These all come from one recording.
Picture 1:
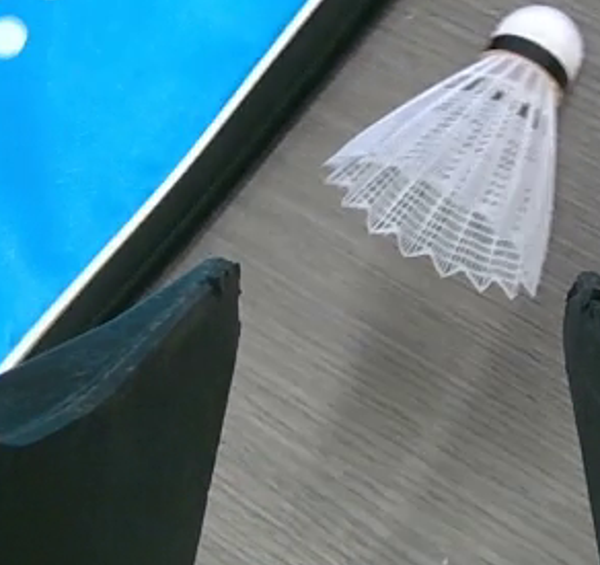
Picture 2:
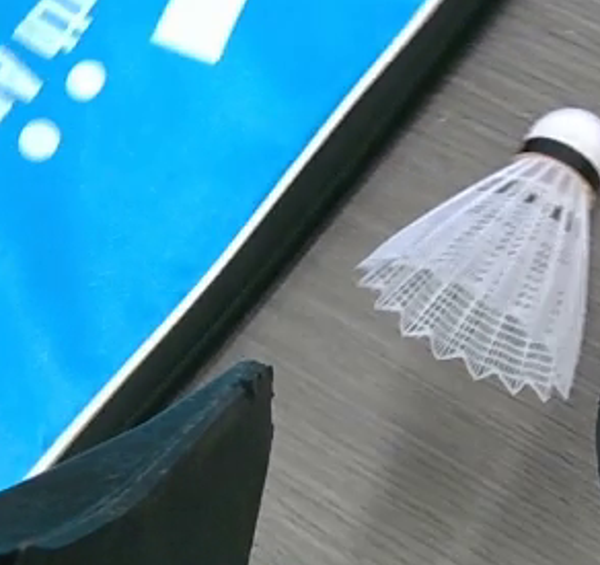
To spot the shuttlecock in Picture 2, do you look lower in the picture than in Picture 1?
yes
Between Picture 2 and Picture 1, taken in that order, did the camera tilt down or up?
down
